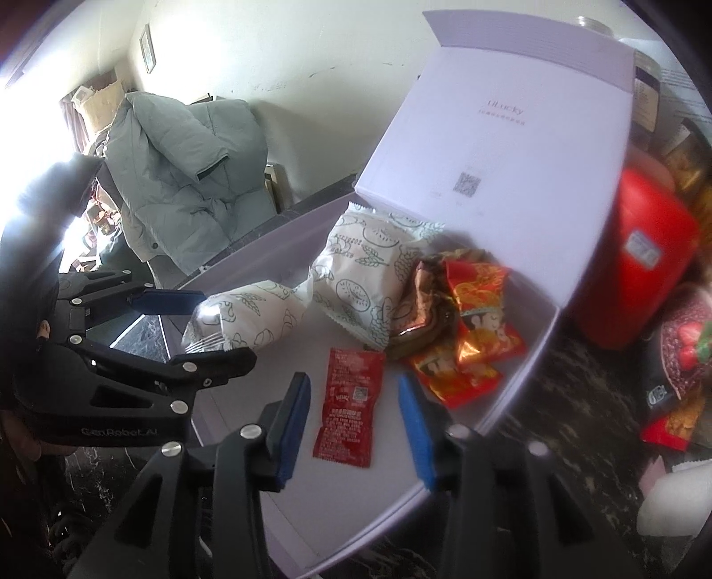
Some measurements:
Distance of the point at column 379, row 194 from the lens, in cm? around 24.4 centimeters
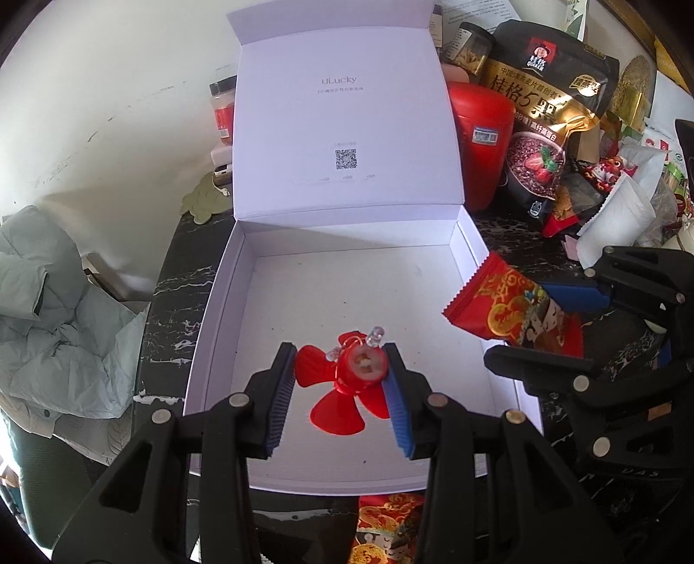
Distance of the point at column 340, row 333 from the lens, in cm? around 22.1 centimeters
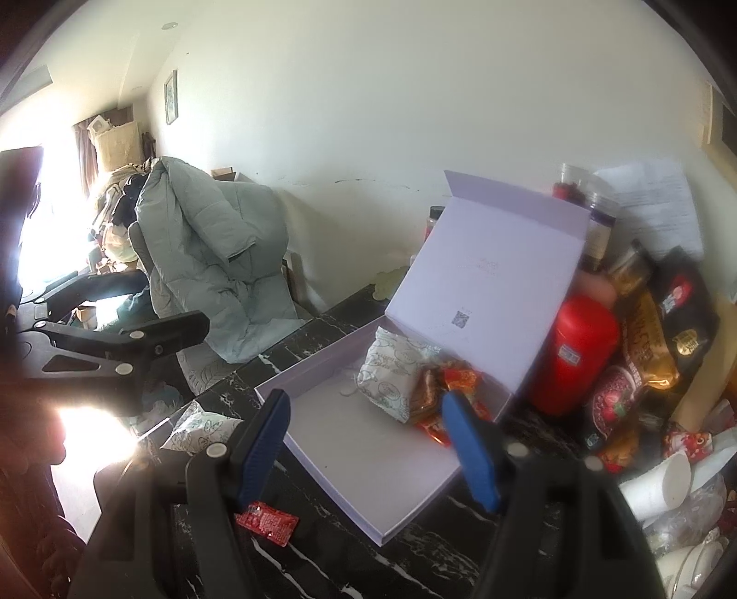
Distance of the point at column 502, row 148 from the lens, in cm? around 39.7 centimeters
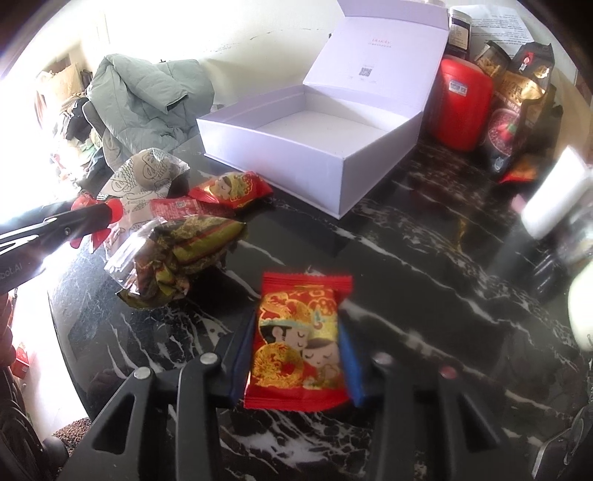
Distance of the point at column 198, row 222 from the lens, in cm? around 12.4 centimeters
